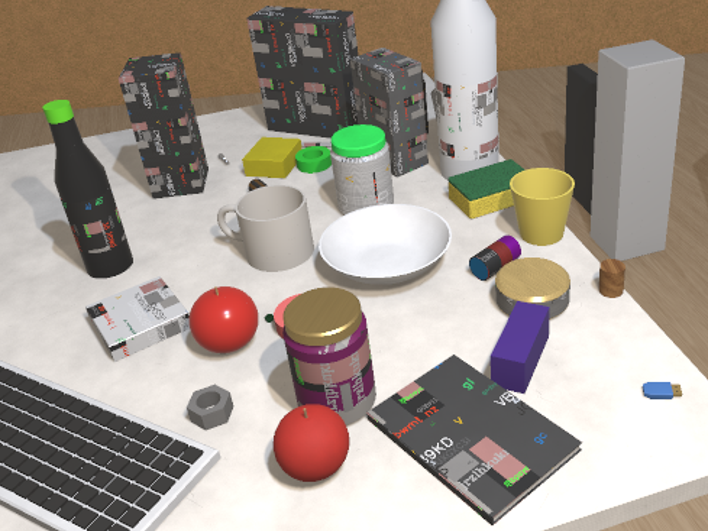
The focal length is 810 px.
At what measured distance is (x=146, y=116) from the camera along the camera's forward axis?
1.163 metres

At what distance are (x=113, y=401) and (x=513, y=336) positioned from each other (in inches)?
16.70

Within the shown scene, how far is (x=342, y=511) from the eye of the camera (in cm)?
72.7

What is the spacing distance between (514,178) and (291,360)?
0.409 meters

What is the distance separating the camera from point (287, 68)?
4.276 ft

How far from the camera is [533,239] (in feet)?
3.336

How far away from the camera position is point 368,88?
3.844 feet

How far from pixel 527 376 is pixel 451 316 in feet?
0.468

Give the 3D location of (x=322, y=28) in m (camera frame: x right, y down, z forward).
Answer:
(-0.049, -0.365, 1.230)

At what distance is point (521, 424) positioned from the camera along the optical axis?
767 millimetres

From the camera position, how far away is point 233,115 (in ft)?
4.814

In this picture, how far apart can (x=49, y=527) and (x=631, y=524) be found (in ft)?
4.306

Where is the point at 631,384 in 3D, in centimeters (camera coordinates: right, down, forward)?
(28.0, 12.0, 80.4)

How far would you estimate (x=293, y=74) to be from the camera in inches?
51.36

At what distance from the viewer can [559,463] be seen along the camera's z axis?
2.401 ft

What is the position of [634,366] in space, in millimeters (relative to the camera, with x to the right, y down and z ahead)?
(291, 105, 824)
